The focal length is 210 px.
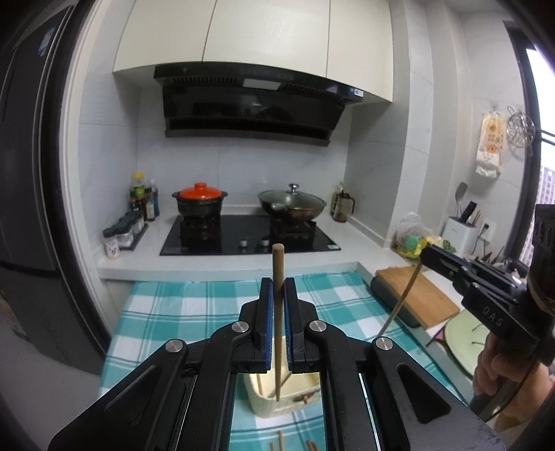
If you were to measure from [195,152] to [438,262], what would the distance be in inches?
45.41

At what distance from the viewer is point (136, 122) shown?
0.857 meters

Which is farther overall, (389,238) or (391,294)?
(389,238)

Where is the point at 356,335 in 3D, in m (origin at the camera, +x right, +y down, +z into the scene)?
(0.233, 0.306, 0.533)

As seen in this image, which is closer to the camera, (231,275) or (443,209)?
(231,275)

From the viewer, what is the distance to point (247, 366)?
0.215 feet

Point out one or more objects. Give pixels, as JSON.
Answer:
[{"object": "chopstick", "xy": [277, 312]}]

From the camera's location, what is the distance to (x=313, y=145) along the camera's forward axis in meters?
1.189

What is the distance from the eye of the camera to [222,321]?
55.2 centimetres

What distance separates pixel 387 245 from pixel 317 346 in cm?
105.3

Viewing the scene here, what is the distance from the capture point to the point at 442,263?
0.148 meters

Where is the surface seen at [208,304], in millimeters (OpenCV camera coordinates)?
(-204, 227, 608)

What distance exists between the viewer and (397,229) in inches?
37.03

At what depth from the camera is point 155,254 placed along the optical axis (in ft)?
2.352

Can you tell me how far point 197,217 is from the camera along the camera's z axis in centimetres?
86.6

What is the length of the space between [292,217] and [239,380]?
666 millimetres

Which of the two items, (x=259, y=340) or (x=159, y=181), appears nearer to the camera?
(x=259, y=340)

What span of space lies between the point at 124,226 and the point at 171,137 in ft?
1.840
